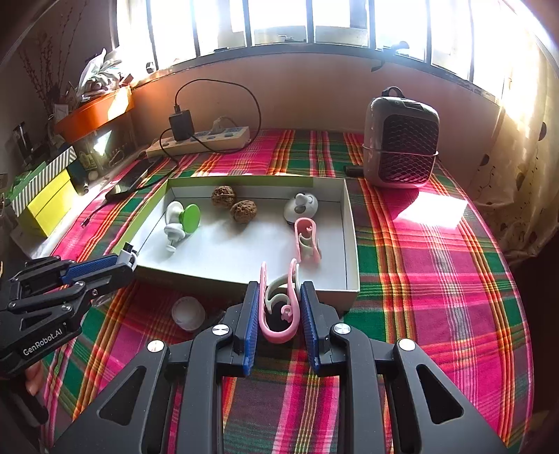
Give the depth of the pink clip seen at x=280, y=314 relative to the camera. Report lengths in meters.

approx. 0.111 m

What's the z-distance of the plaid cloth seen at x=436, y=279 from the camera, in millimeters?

approx. 172 mm

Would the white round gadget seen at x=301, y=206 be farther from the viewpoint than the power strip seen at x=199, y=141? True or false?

false

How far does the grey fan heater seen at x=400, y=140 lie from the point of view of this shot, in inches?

approx. 8.7 in

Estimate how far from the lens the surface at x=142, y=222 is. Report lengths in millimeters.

approx. 227 mm

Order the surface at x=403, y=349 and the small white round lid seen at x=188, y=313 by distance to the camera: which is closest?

the surface at x=403, y=349

